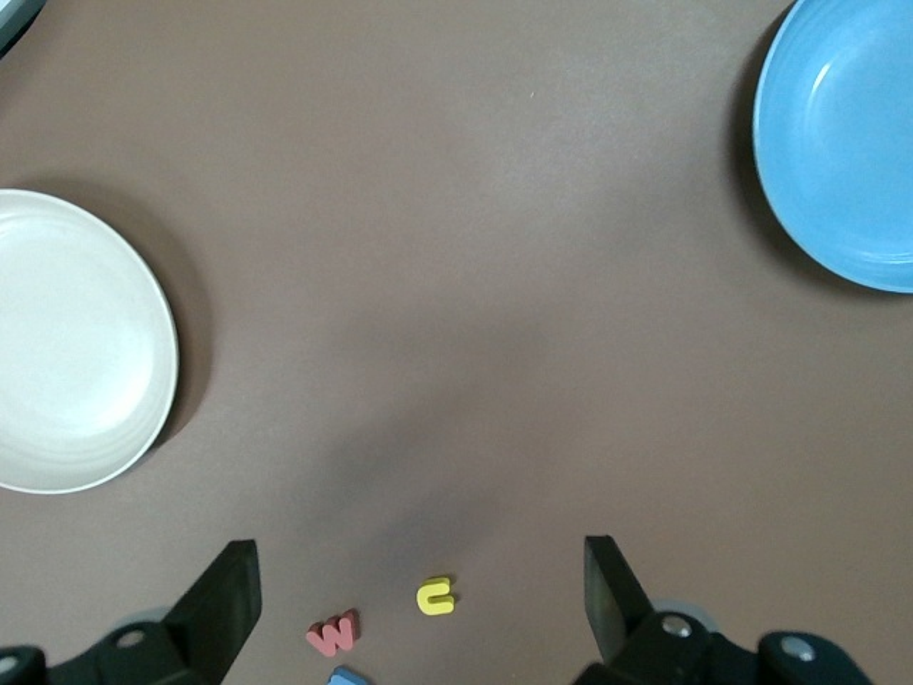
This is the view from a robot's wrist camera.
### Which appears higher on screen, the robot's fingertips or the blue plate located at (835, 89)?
The blue plate located at (835, 89)

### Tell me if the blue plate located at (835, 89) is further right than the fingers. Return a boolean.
True

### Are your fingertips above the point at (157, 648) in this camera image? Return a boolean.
True

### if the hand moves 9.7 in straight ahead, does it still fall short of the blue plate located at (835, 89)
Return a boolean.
False

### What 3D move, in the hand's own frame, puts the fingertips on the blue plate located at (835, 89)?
Right 9.0 in; up 7.4 in; forward 6.8 in

